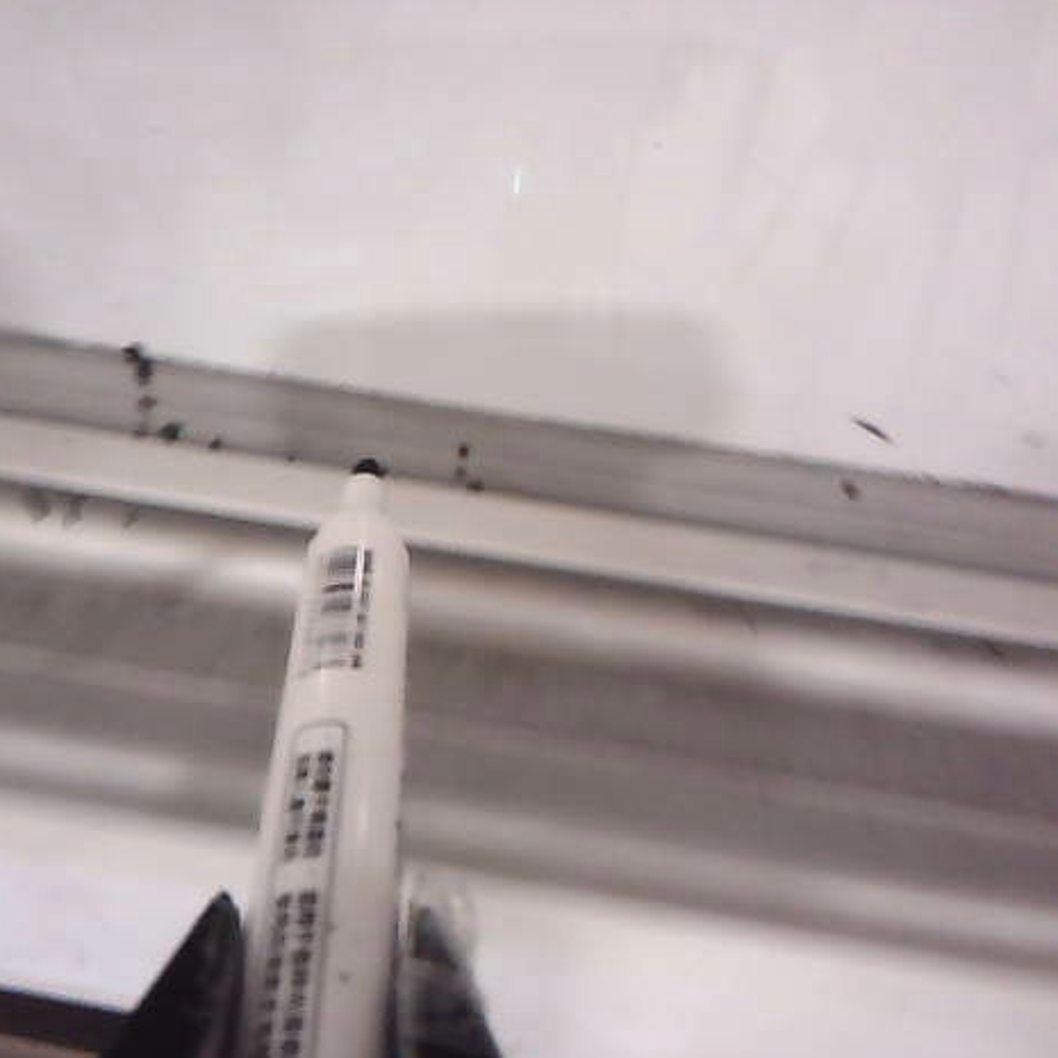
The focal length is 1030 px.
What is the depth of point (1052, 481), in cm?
18.6
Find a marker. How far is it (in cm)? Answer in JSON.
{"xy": [326, 890], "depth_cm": 9.4}
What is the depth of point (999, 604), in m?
0.202
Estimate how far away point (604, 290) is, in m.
0.174
